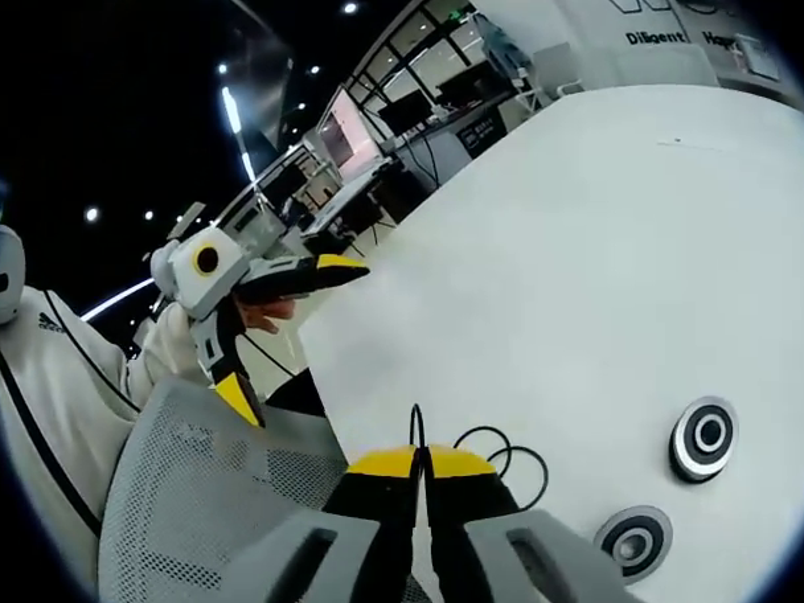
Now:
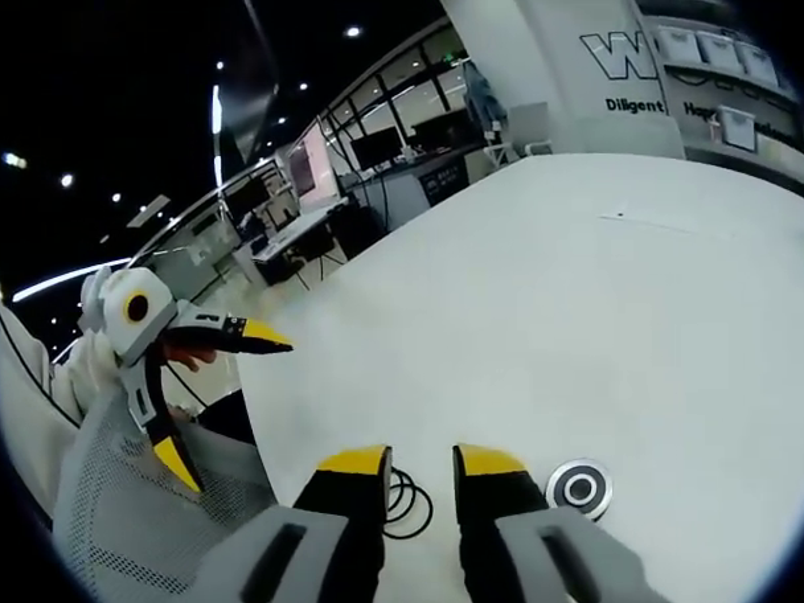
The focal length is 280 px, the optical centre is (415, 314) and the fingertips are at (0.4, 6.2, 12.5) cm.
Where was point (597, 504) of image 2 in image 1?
[727, 449]
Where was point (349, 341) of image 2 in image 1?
[419, 293]
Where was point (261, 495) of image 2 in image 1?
[335, 472]
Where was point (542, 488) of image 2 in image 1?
[667, 436]
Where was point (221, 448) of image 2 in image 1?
[288, 427]
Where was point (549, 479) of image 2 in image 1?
[679, 423]
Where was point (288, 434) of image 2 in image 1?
[363, 400]
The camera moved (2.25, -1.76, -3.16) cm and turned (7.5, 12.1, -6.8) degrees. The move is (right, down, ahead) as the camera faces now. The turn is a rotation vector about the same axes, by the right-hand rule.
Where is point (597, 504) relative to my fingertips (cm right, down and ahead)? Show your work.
Match in image 1: (727, 449)
Lens distortion: too large to triangulate
Depth by eye ≈ 10.1 cm
Right of the camera ≈ 9.8 cm
Down from the camera ≈ 10.3 cm
From the fingertips = (right, down, depth) − fingertips = (9.8, 10.3, 10.1) − (0.4, 6.2, 12.5) = (9.4, 4.1, -2.4) cm
Is that point where the fingertips would close? no
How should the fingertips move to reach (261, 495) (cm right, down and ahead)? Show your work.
Match in image 1: (335, 472)
Lens distortion: too large to triangulate
Depth by eye ≈ 20.6 cm
Right of the camera ≈ -15.5 cm
Down from the camera ≈ 18.2 cm
From the fingertips = (right, down, depth) − fingertips = (-15.5, 18.2, 20.6) − (0.4, 6.2, 12.5) = (-15.9, 12.0, 8.1) cm
Is that point where the fingertips would close? no
